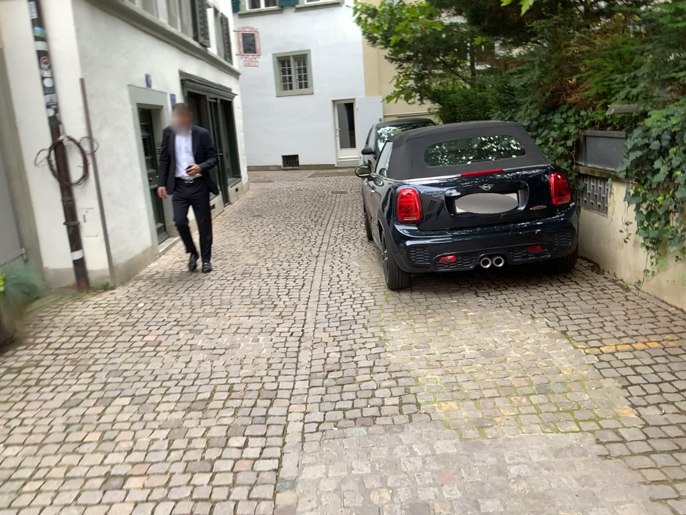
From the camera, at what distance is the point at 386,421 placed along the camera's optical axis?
2883 mm

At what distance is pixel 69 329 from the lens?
15.3 feet

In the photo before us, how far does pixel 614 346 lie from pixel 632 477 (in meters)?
1.31

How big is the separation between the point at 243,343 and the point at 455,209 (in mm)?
2000

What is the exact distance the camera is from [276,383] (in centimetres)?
344

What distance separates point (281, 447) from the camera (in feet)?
8.98

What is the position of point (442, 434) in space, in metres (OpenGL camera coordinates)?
(0.50, -0.84, -2.70)

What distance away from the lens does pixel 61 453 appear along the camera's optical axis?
2.82 m

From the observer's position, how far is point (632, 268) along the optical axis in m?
4.52

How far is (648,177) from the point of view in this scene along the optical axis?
13.1ft

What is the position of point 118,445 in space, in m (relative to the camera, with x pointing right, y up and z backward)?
(-1.10, -0.94, -2.86)

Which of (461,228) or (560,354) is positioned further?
(461,228)

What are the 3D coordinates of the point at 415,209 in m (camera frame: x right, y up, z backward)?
(0.64, 0.40, -4.64)

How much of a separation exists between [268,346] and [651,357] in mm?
2416

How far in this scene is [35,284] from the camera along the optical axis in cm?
452

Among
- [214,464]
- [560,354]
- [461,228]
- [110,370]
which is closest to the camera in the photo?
[214,464]

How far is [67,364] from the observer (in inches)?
155

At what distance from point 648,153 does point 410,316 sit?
205cm

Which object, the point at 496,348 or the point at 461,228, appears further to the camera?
the point at 461,228

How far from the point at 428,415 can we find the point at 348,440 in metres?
0.44

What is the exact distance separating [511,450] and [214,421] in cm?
152

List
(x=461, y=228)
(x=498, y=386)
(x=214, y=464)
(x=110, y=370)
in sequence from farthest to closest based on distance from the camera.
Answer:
(x=461, y=228), (x=110, y=370), (x=498, y=386), (x=214, y=464)

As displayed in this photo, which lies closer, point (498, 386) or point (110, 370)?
point (498, 386)
